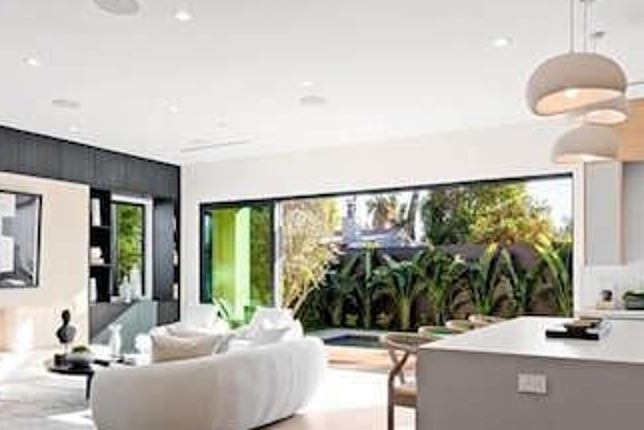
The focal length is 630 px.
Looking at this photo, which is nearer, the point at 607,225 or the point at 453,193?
the point at 607,225

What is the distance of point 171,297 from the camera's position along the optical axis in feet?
29.7

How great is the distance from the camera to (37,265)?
7115 mm

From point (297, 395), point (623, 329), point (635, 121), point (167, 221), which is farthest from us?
point (167, 221)

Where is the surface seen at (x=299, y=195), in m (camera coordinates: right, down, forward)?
(-0.33, -0.24, 8.37)

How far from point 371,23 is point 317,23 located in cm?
35

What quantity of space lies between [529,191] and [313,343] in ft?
20.8

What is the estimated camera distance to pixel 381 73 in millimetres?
5352

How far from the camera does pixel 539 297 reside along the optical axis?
9.14 meters

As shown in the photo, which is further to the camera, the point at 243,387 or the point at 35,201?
the point at 35,201

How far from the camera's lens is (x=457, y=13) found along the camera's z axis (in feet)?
13.9

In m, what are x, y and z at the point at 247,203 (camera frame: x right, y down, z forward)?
(-1.07, -0.15, 8.88)

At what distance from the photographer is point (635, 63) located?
17.3 feet

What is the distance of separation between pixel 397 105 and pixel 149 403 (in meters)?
3.68

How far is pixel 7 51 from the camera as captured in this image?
461 centimetres

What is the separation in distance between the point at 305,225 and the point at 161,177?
7.97ft

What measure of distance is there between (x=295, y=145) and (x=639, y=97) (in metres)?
3.72

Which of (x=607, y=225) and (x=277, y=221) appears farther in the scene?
(x=277, y=221)

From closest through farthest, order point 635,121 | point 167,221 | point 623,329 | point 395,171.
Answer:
point 623,329 < point 635,121 < point 395,171 < point 167,221

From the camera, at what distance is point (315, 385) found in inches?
212

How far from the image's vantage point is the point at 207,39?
4515mm

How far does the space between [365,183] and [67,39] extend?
13.7ft

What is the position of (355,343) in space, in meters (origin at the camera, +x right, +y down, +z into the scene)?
(0.51, 2.07, 10.11)
